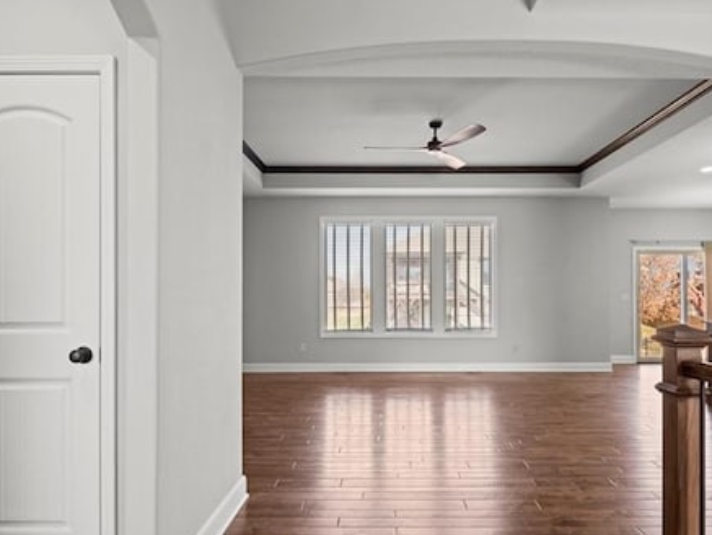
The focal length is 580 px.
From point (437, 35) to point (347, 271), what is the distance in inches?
221

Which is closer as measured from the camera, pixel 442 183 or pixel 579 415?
pixel 579 415

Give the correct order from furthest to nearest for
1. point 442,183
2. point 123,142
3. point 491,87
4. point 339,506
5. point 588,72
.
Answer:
point 442,183 > point 491,87 > point 588,72 > point 339,506 > point 123,142

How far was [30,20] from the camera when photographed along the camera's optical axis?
7.60 feet

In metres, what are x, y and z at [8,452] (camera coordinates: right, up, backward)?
(-1.36, -0.73, -2.26)

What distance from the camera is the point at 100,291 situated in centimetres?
227

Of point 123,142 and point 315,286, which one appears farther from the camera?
point 315,286

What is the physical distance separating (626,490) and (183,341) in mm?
2637

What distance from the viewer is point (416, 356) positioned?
27.4ft

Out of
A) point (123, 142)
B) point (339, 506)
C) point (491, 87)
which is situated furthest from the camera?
point (491, 87)

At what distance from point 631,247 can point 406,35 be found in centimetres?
796

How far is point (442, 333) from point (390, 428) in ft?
12.1

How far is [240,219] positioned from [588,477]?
2639 millimetres

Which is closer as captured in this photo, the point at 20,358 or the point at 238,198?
the point at 20,358

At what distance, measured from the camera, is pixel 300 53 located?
3123mm

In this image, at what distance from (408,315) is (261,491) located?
5379 mm

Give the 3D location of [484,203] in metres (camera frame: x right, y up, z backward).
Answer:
(1.90, 0.94, -8.46)

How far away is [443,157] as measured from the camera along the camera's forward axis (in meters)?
5.64

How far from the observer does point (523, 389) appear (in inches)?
265

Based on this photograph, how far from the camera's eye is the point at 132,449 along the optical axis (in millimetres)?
1993

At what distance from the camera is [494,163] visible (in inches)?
301

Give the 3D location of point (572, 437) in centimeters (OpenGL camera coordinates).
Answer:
(171, -134, -445)

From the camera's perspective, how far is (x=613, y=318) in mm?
9494
